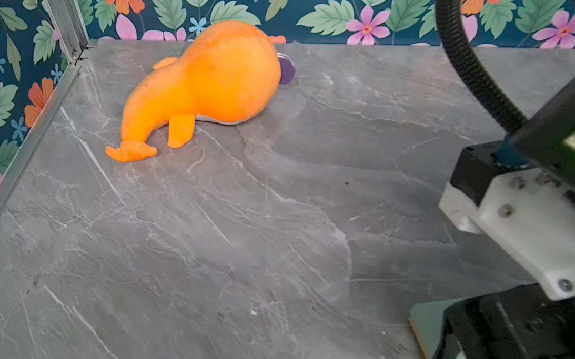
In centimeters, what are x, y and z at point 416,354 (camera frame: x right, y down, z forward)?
(9.9, 13.3, 31.7)

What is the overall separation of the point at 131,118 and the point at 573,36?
583mm

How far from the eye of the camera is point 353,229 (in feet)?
1.246

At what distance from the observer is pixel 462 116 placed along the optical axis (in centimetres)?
49.4

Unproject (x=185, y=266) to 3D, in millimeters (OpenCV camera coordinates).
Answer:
(-100, 80, 330)

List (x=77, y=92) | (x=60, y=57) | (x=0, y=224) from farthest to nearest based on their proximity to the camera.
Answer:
(x=60, y=57)
(x=77, y=92)
(x=0, y=224)

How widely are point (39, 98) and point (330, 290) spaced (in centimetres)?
49.2

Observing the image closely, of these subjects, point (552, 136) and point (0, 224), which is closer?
point (552, 136)

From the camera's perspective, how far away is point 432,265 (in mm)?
367

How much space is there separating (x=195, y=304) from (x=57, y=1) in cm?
49.7

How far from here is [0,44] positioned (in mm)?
401

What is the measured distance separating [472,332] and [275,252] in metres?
0.171

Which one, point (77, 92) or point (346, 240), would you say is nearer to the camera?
point (346, 240)

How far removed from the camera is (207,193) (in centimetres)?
38.5

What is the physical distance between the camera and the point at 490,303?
0.214 meters

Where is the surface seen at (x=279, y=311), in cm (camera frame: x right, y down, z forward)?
(-0.9, 11.1, 31.8)

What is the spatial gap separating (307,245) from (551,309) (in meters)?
0.185

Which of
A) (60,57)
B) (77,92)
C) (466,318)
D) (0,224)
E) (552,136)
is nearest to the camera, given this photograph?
(552,136)

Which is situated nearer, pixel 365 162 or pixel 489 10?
pixel 365 162

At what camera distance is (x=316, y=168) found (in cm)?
42.3

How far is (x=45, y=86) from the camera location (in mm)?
495

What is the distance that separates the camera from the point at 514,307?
21.2cm

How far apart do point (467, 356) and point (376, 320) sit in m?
0.114
